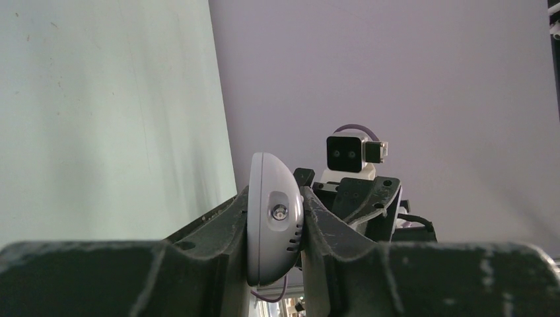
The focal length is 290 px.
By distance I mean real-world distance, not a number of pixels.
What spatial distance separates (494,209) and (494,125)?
0.238 m

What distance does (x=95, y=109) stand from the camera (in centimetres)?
30.0

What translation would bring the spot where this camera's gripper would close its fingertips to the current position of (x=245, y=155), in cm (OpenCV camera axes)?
(-10.8, -2.9, 69.7)

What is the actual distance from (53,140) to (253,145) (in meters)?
0.611

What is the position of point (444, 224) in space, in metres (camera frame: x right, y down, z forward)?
(0.467, 0.189, 0.812)

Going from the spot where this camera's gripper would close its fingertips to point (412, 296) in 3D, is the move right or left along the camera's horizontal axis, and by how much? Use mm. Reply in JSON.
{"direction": "right", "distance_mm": 16}

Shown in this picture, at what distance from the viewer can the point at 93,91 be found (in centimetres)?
29.9

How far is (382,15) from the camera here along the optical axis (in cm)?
80.2

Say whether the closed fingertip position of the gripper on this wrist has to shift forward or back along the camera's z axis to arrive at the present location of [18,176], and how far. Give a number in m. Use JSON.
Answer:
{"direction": "forward", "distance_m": 0.060}

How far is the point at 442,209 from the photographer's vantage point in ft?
2.665

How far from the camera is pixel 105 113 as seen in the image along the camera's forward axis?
0.314 metres

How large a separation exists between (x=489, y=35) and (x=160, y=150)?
90.0cm

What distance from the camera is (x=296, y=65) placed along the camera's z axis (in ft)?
2.712

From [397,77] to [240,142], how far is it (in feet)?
1.607

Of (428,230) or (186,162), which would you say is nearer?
(428,230)

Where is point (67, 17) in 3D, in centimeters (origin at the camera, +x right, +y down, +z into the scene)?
(-21.4, -14.1, 28.0)

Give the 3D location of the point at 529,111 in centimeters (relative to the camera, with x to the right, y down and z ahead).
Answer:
(68.7, -13.0, 78.0)

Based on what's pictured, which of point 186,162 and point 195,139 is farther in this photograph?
point 195,139

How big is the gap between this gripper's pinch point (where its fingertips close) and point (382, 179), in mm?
151

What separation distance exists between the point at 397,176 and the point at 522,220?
36.9 centimetres

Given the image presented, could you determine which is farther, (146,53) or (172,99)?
(172,99)

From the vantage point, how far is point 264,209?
10.0cm

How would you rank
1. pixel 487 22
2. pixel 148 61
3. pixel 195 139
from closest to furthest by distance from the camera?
pixel 148 61 → pixel 195 139 → pixel 487 22

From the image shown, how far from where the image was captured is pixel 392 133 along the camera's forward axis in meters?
0.813

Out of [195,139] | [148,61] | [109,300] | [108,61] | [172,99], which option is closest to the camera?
[109,300]

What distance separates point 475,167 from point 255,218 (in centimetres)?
89.4

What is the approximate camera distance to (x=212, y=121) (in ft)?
2.273
